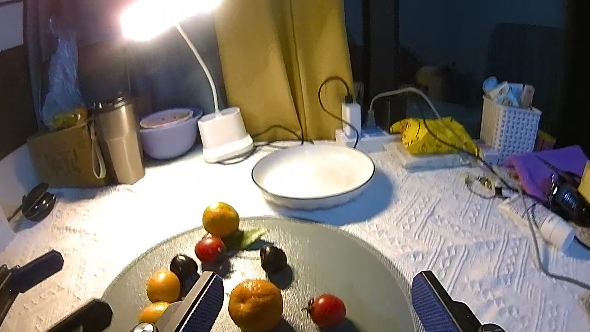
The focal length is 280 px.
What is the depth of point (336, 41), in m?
0.440
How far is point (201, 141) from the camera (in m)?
0.532
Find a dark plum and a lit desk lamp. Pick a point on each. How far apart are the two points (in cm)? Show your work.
Dark plum: at (273, 258), depth ≈ 25.4 cm
Lit desk lamp: at (225, 138), depth ≈ 53.1 cm
Offset across the image ≈ 22.9 cm
Depth offset = 53.1 − 25.4 = 27.7 cm
Distance = √(offset across the image² + depth offset²) = √(22.9² + 27.7²) = 35.9 cm
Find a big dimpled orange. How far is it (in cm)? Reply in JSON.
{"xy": [255, 311], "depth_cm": 18.6}
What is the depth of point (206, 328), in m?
0.088
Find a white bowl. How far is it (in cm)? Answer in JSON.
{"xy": [313, 175], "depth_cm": 43.2}
